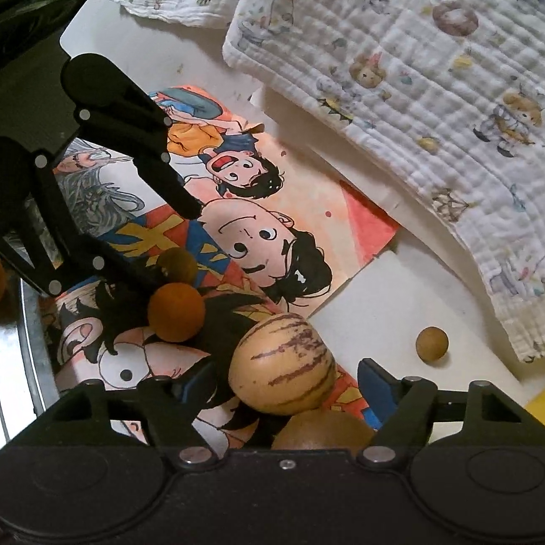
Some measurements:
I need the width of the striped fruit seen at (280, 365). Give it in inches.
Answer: 2.0
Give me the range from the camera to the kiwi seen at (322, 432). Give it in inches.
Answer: 5.1
